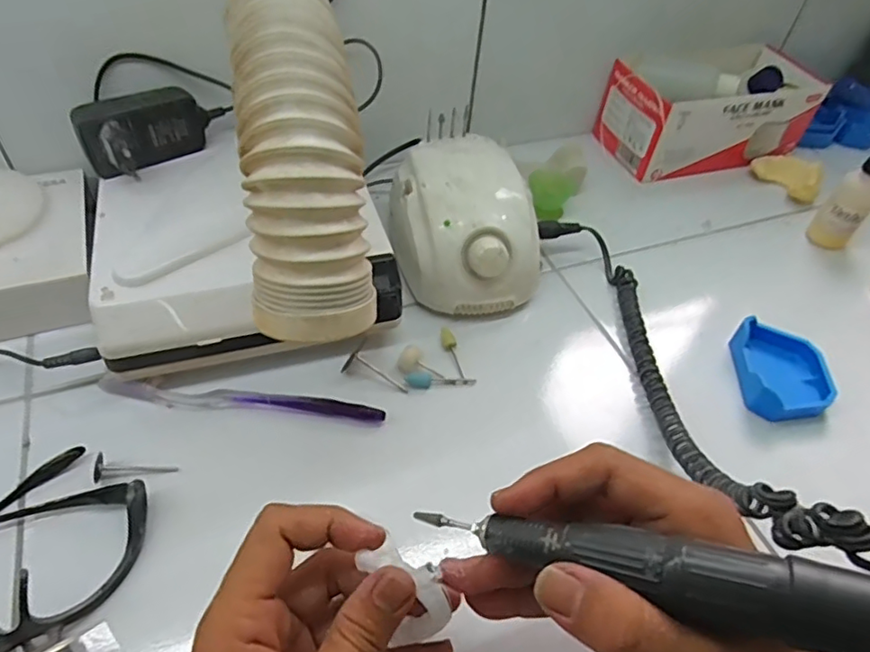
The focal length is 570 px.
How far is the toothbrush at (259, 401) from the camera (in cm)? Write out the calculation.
Edge pixels: (100, 387), (386, 417)
True size parallel to the image plane: about 18.8 cm
Apparent size = sqrt((386 - 100)^2 + (417 - 387)^2) = 288 px
Depth = focal length * true size / apparent size = 570 * 18.8 / 288 = 37.2 cm
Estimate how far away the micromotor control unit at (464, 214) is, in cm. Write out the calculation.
Edge pixels: (467, 134), (467, 316)
True size parallel to the image plane: about 14.6 cm
Apparent size = 316 - 134 = 182 px
Depth = focal length * true size / apparent size = 570 * 14.6 / 182 = 45.7 cm
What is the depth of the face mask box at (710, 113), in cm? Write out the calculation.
Edge pixels: (595, 117), (827, 95)
True size parallel to the image plane: about 25.2 cm
Apparent size = sqrt((827 - 595)^2 + (117 - 95)^2) = 233 px
Depth = focal length * true size / apparent size = 570 * 25.2 / 233 = 61.6 cm
